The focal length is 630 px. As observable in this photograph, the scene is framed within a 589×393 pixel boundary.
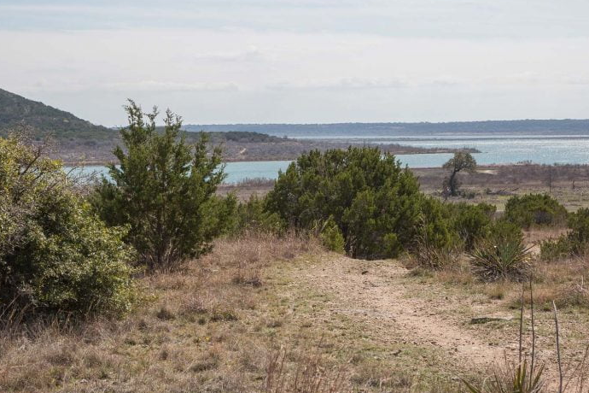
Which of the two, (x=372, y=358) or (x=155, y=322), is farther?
(x=155, y=322)

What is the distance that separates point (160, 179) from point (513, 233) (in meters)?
8.51

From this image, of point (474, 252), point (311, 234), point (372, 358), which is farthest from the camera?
point (311, 234)

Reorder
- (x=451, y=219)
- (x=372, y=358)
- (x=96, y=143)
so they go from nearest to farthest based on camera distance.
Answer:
(x=372, y=358) → (x=451, y=219) → (x=96, y=143)

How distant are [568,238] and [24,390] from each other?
1470cm

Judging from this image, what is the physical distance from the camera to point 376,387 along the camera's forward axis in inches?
241

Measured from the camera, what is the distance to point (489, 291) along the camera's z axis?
10228 millimetres

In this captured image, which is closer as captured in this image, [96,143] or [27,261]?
[27,261]

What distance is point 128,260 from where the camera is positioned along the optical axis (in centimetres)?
969

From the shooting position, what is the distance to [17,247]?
7.98 meters

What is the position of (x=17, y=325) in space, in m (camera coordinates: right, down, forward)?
(-3.29, 1.53, 7.55)

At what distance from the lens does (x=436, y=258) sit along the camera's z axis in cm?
1320

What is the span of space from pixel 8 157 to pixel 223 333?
3749 mm

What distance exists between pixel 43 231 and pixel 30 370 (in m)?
2.48

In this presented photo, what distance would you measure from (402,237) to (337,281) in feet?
19.4

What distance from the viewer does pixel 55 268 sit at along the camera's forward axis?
318 inches

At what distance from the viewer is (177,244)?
12.4 meters

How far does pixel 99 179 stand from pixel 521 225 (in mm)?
18711

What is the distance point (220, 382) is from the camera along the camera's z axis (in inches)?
246

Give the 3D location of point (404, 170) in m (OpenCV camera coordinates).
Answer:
(3.50, -0.83, 20.03)

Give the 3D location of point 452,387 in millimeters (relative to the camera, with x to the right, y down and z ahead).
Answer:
(1465, 1760, 5914)

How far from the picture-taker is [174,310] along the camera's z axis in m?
9.01
